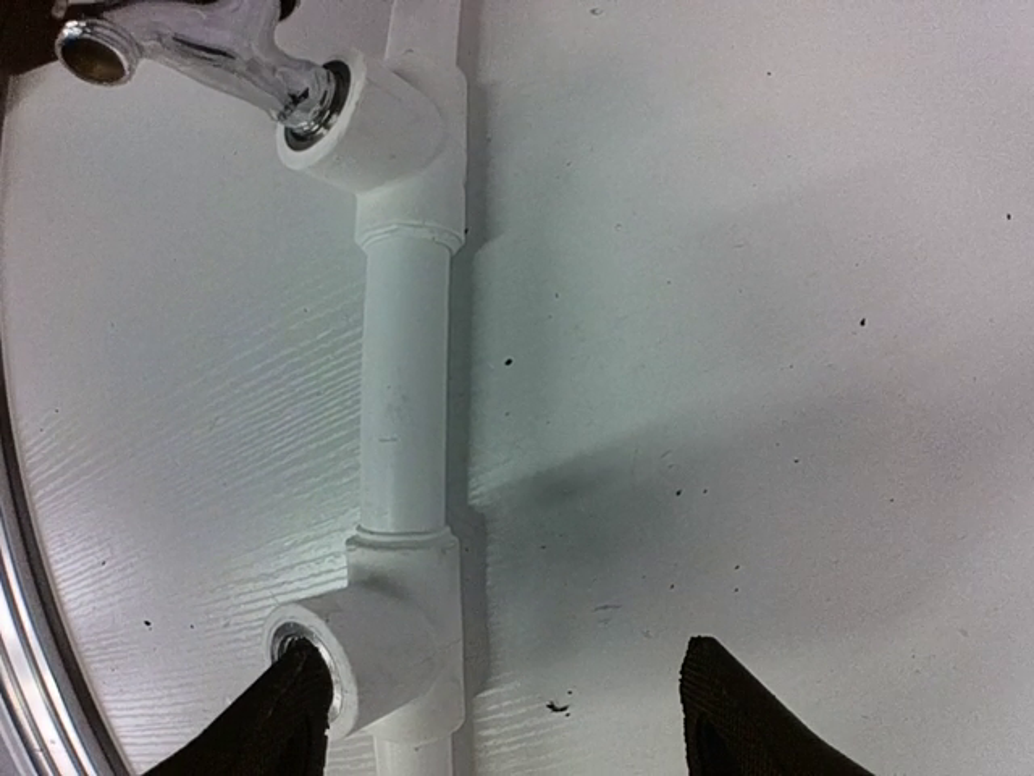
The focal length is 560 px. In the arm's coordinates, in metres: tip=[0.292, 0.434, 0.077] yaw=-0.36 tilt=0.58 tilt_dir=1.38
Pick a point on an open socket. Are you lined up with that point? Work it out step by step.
Open socket: pixel (375, 655)
Where the gripper would land: (538, 576)
Offset right in the picture ≈ -0.037 m
Offset up in the picture ≈ -0.010 m
Picture right, in the arm's axes = (cos(yaw), sin(yaw)) = (cos(-0.36), sin(-0.36)) = (0.936, -0.352)
Picture up, in the arm's axes = (-sin(yaw), cos(yaw)) = (0.352, 0.936)
Move = offset right · picture right + offset up · picture up = -0.037 · (0.936, -0.352) + (-0.010) · (0.352, 0.936) = (-0.038, 0.004) m
Target = tip + move = (0.292, 0.434) + (-0.038, 0.004) = (0.254, 0.438) m
Distance to move = √((-0.038)² + 0.004²) = 0.038 m
Lined up (within 0.02 m)? 0.038 ≥ 0.02, so no
